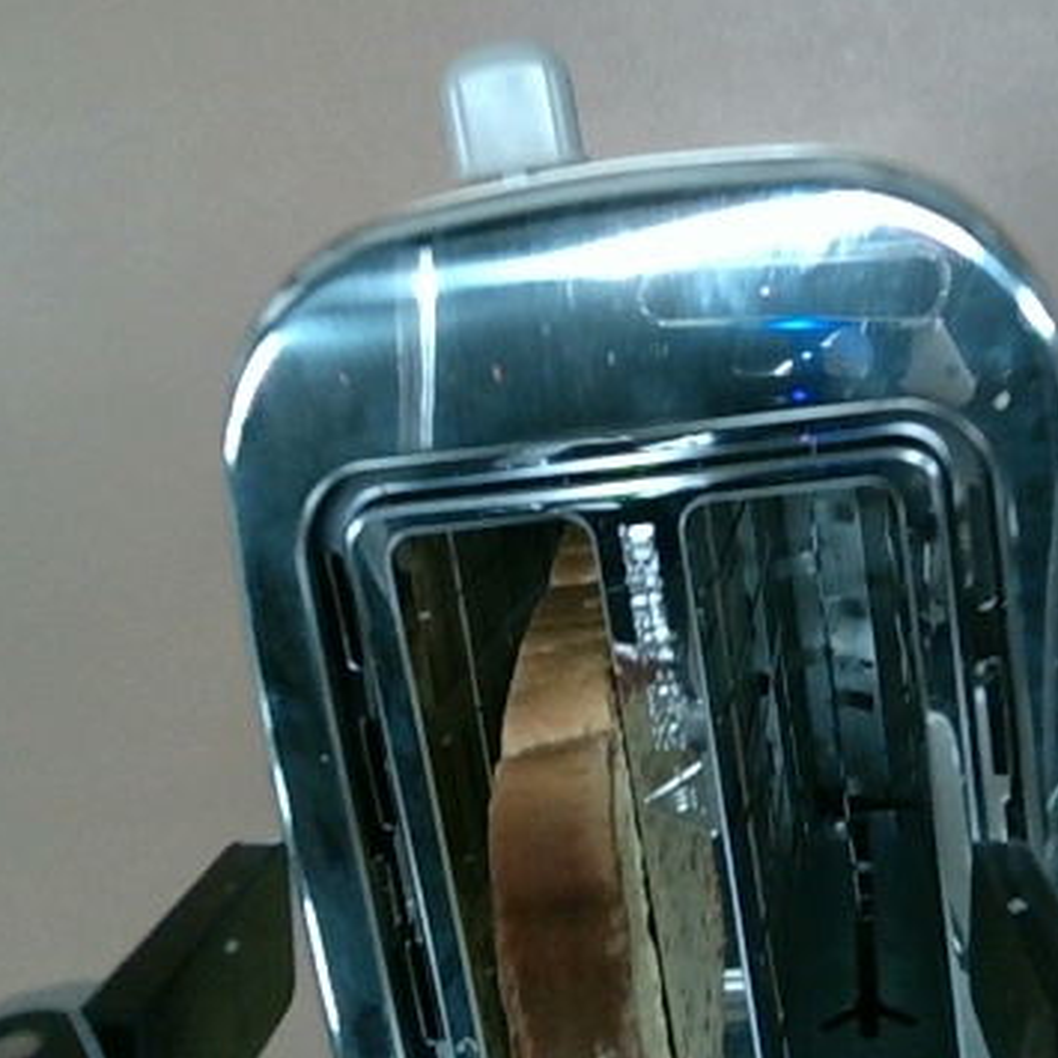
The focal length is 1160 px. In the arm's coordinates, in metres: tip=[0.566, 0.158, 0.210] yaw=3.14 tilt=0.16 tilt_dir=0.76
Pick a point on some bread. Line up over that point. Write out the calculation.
Bread: pixel (609, 1056)
Spot straight below the gripper: (646, 825)
Error right in the image: about -0.004 m
Error up in the image: about -0.026 m
Image right, in the arm's axes = (cos(yaw), sin(yaw)) = (cos(3.14), sin(3.14)) = (-1.000, 0.002)
Image up, in the arm's axes = (-sin(yaw), cos(yaw)) = (-0.002, -1.000)
Move = error right * image right + error up * image up = -0.004 * (-1.000, 0.002) + (-0.026) * (-0.002, -1.000) = (0.004, 0.026) m
Goal = tip + move = (0.566, 0.158) + (0.004, 0.026) = (0.570, 0.184) m
Distance to move = sqrt(0.004^2 + 0.026^2) = 0.026 m
Lined up to begin with (within 0.02 m)? 0.026 >= 0.02, so no
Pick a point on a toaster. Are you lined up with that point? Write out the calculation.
Toaster: pixel (773, 374)
Spot straight below the gripper: (646, 825)
Error right in the image: about 0.018 m
Error up in the image: about 0.065 m
Image right, in the arm's axes = (cos(yaw), sin(yaw)) = (cos(3.14), sin(3.14)) = (-1.000, 0.002)
Image up, in the arm's axes = (-sin(yaw), cos(yaw)) = (-0.002, -1.000)
Move = error right * image right + error up * image up = 0.018 * (-1.000, 0.002) + 0.065 * (-0.002, -1.000) = (-0.018, -0.065) m
Goal = tip + move = (0.566, 0.158) + (-0.018, -0.065) = (0.548, 0.093) m
Distance to move = sqrt((-0.018)^2 + (-0.065)^2) = 0.067 m
Lined up (within 0.02 m)? 0.067 >= 0.02, so no
